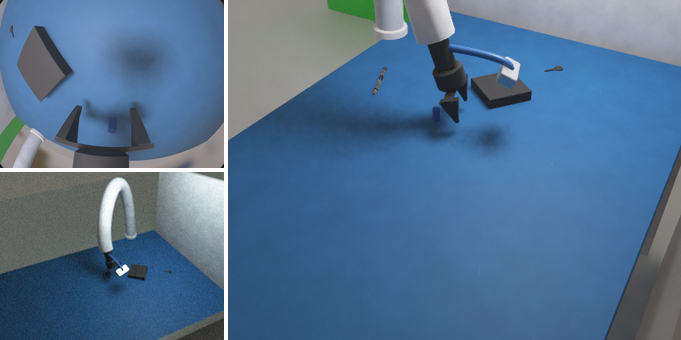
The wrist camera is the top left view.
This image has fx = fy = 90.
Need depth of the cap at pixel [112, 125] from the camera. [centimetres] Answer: 13.9 cm
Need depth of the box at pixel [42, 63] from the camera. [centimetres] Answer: 9.2 cm
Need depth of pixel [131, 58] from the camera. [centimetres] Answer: 11.1 cm
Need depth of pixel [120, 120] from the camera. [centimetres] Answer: 16.2 cm
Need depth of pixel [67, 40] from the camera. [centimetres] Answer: 10.2 cm
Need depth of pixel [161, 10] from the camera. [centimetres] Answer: 7.6 cm
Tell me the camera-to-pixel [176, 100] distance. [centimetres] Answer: 13.8 cm
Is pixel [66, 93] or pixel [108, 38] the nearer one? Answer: pixel [108, 38]
